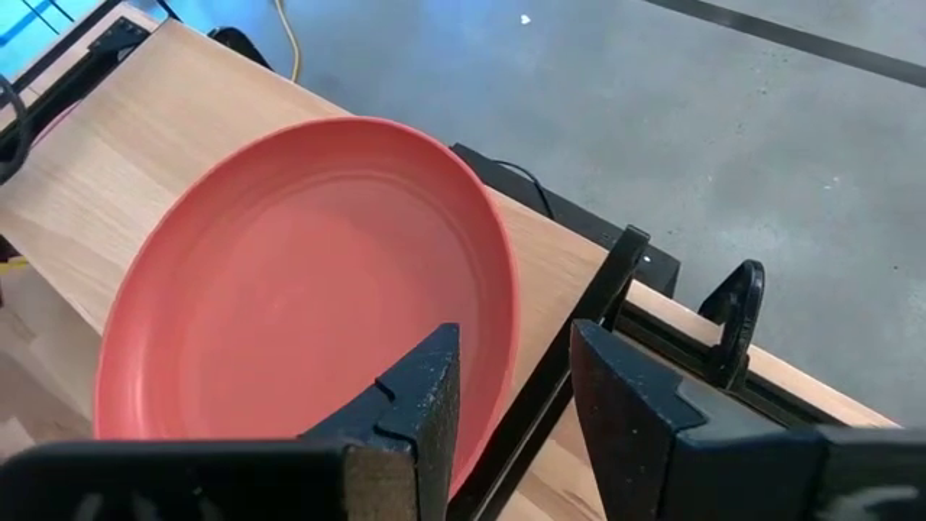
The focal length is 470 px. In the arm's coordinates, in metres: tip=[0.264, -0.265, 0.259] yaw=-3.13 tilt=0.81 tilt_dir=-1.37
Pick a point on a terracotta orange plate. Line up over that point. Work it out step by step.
Terracotta orange plate: at (303, 290)
Where the gripper would land: (540, 402)
Error right in the picture: about -0.108 m
Error up in the picture: about 0.052 m
Picture right, in the arm's axes = (cos(yaw), sin(yaw)) = (cos(-3.13), sin(-3.13)) = (-1.000, -0.012)
Picture up, in the arm's axes = (-sin(yaw), cos(yaw)) = (0.012, -1.000)
Move = error right * picture right + error up * picture up = -0.108 * (-1.000, -0.012) + 0.052 * (0.012, -1.000) = (0.109, -0.051) m
Goal = tip + move = (0.264, -0.265) + (0.109, -0.051) = (0.373, -0.316) m
Length of the move = sqrt(0.109^2 + (-0.051)^2) = 0.120 m
Lined up before the move (within 0.02 m)? 0.120 >= 0.02, so no
